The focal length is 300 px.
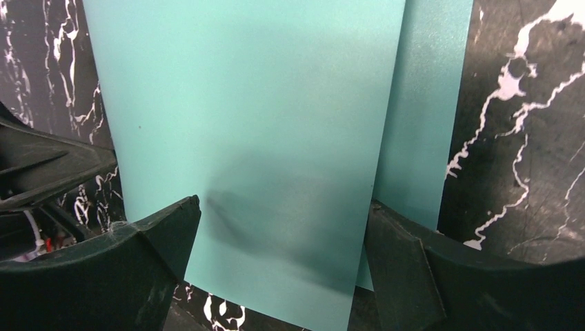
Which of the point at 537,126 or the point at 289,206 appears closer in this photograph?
the point at 537,126

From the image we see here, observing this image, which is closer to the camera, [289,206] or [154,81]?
[289,206]

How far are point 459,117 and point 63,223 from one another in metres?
0.43

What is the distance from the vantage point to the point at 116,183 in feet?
0.91

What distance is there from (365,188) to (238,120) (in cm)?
8.3

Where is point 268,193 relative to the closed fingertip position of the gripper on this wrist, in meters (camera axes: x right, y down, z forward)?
(-0.007, -0.003, 0.030)

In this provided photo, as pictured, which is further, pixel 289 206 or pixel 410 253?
pixel 289 206

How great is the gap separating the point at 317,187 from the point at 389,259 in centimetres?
6.5

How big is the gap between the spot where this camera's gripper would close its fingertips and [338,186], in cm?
3.4

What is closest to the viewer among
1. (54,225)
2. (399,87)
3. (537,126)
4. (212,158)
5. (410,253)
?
(410,253)

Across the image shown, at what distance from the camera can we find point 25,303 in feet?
0.17

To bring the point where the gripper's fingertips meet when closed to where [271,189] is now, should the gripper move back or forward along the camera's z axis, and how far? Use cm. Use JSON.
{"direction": "forward", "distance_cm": 2.9}

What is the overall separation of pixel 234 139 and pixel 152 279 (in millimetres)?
100

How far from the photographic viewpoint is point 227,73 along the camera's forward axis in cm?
17.3

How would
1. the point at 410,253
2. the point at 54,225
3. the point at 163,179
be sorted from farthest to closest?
the point at 54,225
the point at 163,179
the point at 410,253

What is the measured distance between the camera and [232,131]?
181 mm

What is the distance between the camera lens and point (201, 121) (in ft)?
0.63

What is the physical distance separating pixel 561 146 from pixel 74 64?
0.34 metres

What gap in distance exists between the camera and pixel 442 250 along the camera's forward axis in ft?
0.26

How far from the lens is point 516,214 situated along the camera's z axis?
0.12 meters

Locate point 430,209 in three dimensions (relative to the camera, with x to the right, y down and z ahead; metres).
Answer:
(0.064, 0.019, 0.138)

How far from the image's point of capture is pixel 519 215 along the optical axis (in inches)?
4.74

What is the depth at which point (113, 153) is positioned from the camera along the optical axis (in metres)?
0.26

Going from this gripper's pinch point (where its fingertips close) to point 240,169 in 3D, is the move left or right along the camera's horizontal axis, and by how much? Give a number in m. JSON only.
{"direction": "left", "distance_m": 0.025}

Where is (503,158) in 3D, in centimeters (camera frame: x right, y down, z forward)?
(8.4, -0.4, 11.9)

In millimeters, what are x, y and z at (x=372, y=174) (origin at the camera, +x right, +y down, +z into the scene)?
(40, 3, 150)

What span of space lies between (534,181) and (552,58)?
45 mm
